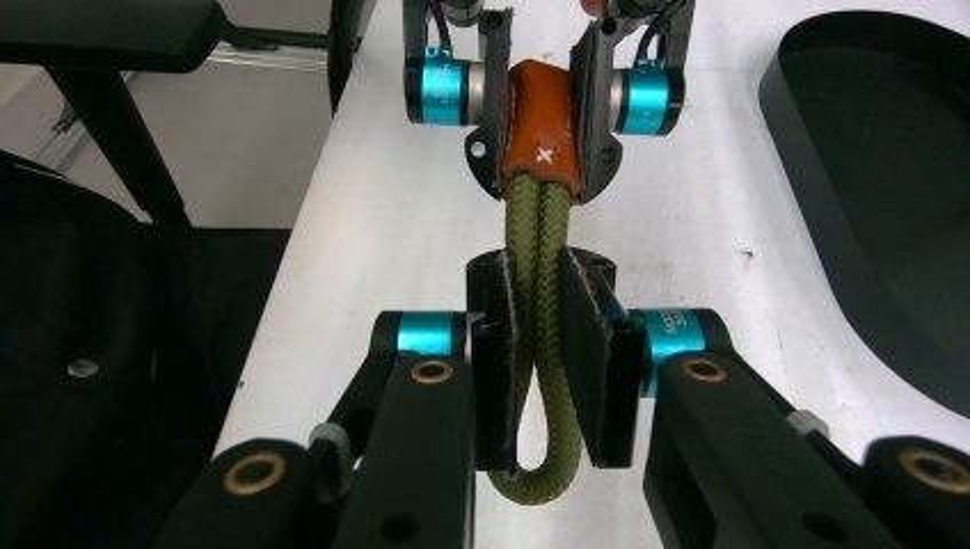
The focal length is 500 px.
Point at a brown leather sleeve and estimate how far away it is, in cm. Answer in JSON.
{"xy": [541, 152], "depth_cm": 10.3}
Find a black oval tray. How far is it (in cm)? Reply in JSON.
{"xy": [863, 94], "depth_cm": 35.2}
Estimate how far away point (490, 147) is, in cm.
10.9
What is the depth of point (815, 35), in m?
0.368
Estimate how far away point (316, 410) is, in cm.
22.8
